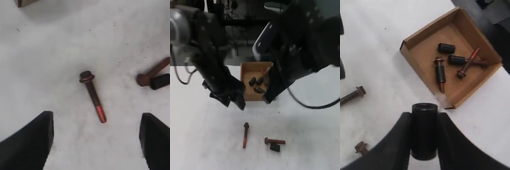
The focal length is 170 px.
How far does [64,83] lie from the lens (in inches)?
8.86

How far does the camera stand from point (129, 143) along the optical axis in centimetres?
26.5

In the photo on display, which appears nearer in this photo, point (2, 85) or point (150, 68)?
point (2, 85)

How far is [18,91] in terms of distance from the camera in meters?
0.209

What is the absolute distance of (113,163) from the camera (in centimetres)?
26.0

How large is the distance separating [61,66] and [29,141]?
144mm

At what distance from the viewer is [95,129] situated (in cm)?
24.6

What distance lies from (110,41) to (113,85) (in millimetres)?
62

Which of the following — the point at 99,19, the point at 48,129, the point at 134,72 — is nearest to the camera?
the point at 48,129

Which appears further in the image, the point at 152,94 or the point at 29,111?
the point at 152,94

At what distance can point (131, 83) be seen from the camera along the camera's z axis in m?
0.256

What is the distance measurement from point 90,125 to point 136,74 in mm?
101

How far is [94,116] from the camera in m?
0.243

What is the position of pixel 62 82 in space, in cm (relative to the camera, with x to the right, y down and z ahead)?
(-2.9, -0.4, 22.4)

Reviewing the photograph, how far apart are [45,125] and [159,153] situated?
2.57 inches

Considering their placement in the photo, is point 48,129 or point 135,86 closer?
point 48,129

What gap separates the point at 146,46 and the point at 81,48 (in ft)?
0.339

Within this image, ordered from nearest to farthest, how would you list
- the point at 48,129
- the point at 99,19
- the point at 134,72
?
1. the point at 48,129
2. the point at 99,19
3. the point at 134,72

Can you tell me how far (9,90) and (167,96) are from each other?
23.3 cm

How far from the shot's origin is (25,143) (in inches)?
3.23

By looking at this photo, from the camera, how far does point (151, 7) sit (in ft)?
0.837

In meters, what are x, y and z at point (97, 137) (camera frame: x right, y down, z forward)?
(0.018, 0.073, 0.248)

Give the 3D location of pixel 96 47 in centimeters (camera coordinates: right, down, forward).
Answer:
(1.6, -5.0, 23.3)
